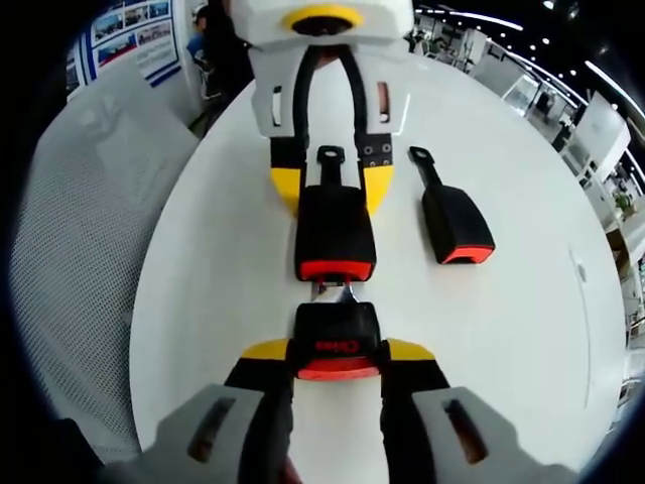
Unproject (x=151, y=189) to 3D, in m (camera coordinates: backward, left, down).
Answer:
(-0.176, 0.207, -0.066)

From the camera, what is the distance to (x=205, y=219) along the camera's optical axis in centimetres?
17.0

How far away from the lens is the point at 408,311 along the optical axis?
0.14 meters

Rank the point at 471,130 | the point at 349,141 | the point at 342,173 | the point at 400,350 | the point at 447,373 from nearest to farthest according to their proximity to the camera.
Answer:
the point at 400,350
the point at 447,373
the point at 342,173
the point at 349,141
the point at 471,130

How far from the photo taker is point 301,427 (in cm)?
9.8

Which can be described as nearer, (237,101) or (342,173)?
(342,173)

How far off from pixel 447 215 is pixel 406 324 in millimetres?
90

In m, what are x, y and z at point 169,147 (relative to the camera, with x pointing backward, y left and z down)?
(-0.192, 0.203, -0.124)

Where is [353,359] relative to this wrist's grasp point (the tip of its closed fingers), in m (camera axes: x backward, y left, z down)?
(0.024, -0.008, -0.002)

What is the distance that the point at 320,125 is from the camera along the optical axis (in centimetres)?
25.0

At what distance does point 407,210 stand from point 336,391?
159 mm

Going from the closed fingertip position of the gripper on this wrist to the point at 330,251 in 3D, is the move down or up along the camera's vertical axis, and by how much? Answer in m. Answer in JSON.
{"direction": "up", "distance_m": 0.058}

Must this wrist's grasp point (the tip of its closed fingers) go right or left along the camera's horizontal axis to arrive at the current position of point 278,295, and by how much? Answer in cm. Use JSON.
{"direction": "left", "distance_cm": 4.0}

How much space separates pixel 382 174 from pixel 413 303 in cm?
9.4

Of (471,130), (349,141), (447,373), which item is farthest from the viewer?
(471,130)

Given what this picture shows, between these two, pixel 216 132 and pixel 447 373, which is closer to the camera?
pixel 447 373

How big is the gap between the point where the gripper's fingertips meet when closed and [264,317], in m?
0.05

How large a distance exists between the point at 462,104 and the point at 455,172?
376 millimetres

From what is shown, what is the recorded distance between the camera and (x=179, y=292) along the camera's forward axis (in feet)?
0.45

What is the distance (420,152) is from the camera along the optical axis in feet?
0.73

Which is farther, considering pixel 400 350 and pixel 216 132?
pixel 216 132

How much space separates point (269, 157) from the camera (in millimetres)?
213

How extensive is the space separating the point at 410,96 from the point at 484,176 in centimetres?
25.4

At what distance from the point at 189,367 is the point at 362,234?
0.15 metres

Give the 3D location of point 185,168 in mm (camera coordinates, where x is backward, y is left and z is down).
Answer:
(-206, 177, -95)

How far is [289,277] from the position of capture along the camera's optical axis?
0.15m

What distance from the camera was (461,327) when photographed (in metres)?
0.13
